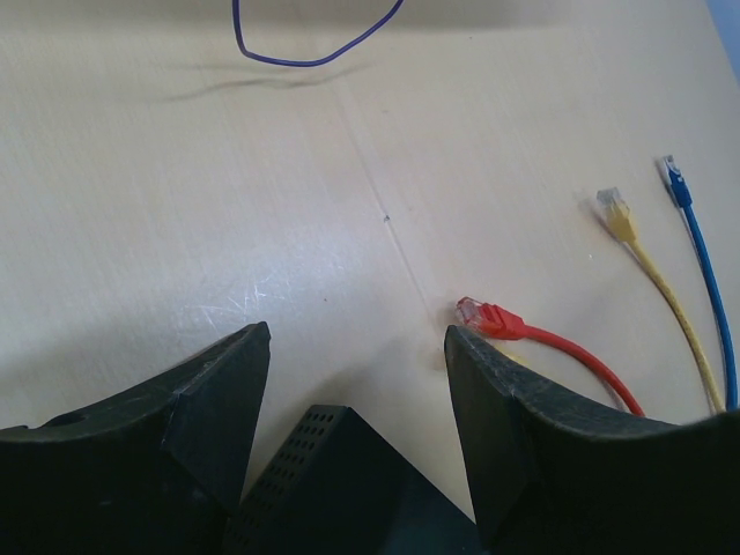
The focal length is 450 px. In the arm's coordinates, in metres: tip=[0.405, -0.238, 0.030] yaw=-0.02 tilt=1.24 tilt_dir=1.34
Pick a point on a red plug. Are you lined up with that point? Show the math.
Red plug: pixel (487, 318)
Going straight down, the gripper lands at: (325, 342)
Error right in the picture ≈ 0.076 m
Error up in the picture ≈ 0.016 m
Picture right, in the arm's axes = (cos(yaw), sin(yaw)) = (cos(-0.02), sin(-0.02)) = (1.000, -0.020)
Picture up, in the arm's axes = (-sin(yaw), cos(yaw)) = (0.020, 1.000)
Move = error right * picture right + error up * picture up = 0.076 * (1.000, -0.020) + 0.016 * (0.020, 1.000) = (0.076, 0.014) m
Target = tip + move = (0.405, -0.238) + (0.076, 0.014) = (0.481, -0.224) m
Distance to move = sqrt(0.076^2 + 0.014^2) = 0.077 m
Lined up (within 0.02 m)? 0.077 >= 0.02, so no
